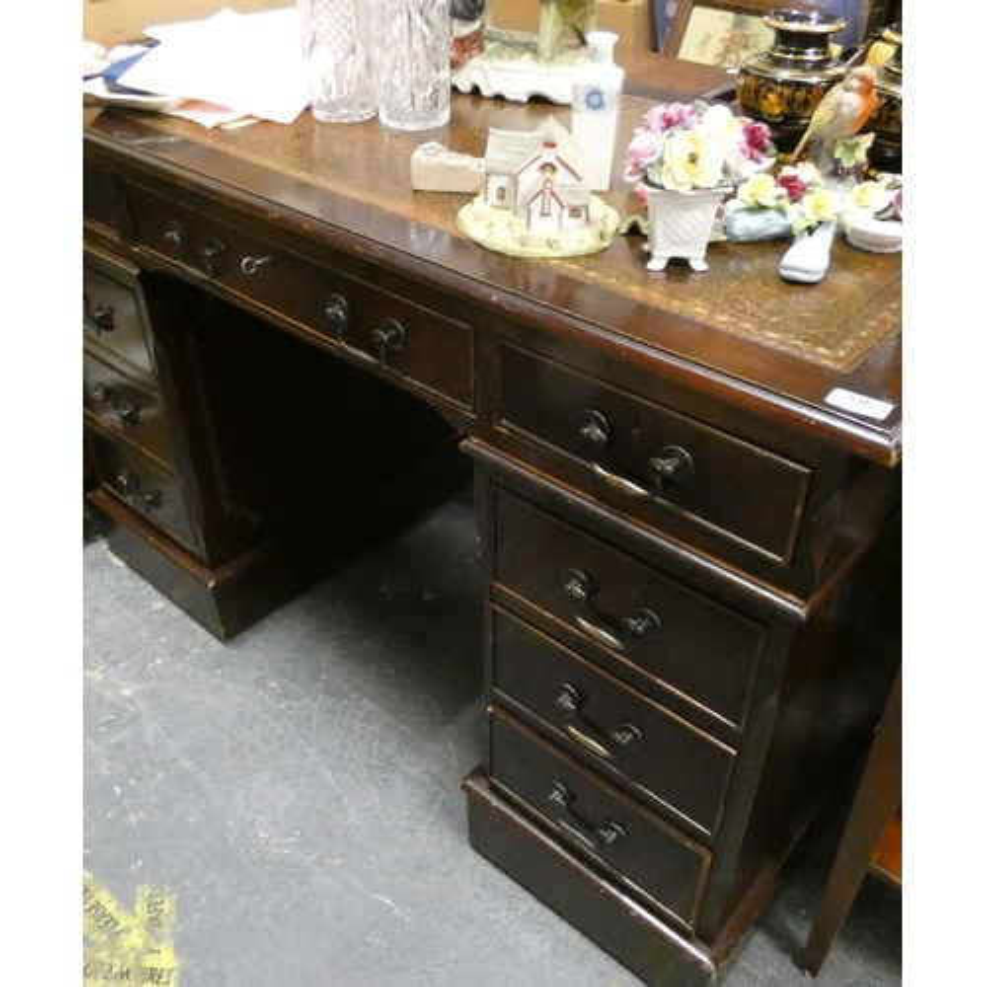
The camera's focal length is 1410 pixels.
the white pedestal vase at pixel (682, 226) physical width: 0.3 ft
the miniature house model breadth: 0.4 ft
